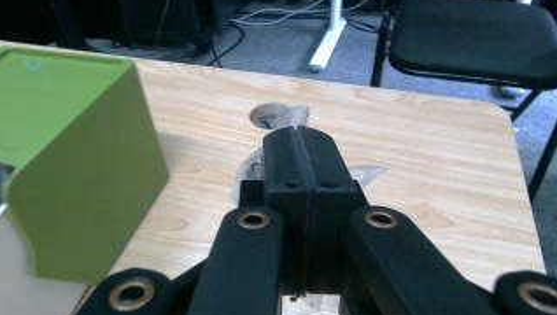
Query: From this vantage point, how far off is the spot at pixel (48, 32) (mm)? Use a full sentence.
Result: The depth of the spot at pixel (48, 32) is 1392 millimeters.
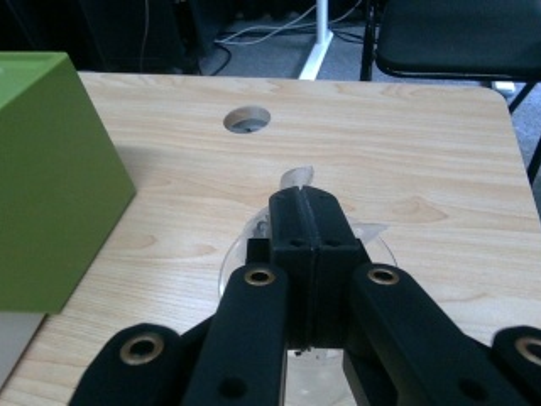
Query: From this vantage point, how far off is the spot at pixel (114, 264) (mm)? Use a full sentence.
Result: The depth of the spot at pixel (114, 264) is 274 millimeters.
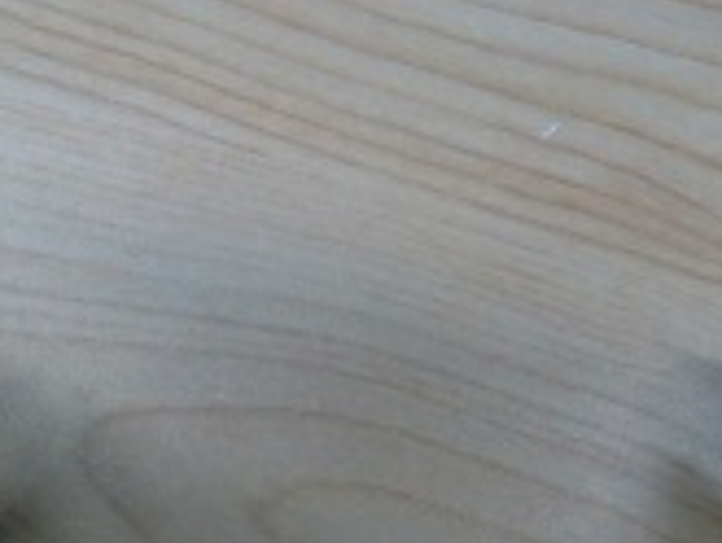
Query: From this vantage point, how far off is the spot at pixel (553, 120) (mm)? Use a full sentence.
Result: The depth of the spot at pixel (553, 120) is 132 millimeters.
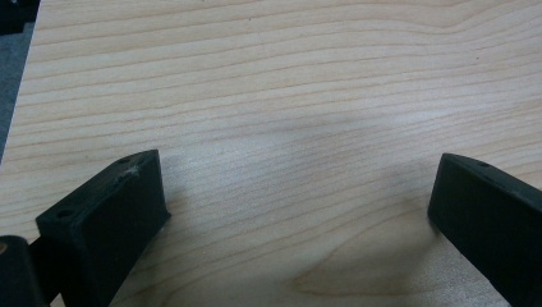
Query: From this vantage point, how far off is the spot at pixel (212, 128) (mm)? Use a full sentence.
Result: The depth of the spot at pixel (212, 128) is 111 millimeters.
